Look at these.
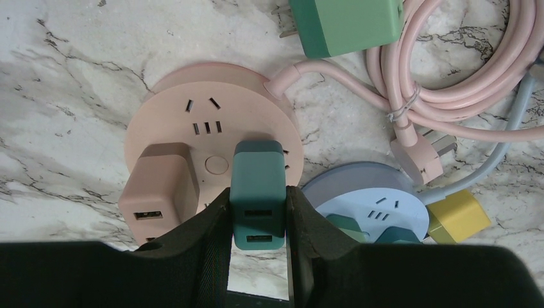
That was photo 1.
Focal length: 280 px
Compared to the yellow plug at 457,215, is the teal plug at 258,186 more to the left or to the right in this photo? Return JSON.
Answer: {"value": "left"}
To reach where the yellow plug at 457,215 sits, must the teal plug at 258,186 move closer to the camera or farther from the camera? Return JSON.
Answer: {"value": "farther"}
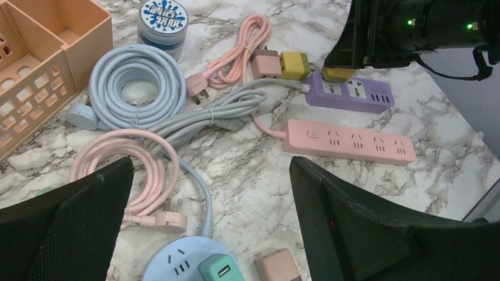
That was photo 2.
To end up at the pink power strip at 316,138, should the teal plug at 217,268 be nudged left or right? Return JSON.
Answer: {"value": "right"}
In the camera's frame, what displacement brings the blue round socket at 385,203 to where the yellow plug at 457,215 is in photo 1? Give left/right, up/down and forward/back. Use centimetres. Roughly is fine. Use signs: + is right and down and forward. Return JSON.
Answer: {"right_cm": 6, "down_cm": 1, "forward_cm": 2}
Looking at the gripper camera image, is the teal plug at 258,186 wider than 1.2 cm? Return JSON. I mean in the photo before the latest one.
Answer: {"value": true}
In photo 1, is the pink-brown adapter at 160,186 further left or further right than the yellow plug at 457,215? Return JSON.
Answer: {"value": "left"}
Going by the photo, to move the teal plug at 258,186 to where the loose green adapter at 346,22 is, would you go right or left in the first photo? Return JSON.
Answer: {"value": "right"}
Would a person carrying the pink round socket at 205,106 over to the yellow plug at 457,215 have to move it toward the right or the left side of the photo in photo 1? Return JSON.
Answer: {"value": "right"}
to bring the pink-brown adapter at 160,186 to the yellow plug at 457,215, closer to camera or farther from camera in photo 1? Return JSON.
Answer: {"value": "farther"}
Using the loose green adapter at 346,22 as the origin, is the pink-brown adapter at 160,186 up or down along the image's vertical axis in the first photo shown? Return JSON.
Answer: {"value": "down"}
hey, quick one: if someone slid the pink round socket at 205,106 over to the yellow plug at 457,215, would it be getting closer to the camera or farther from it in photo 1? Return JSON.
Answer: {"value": "farther"}
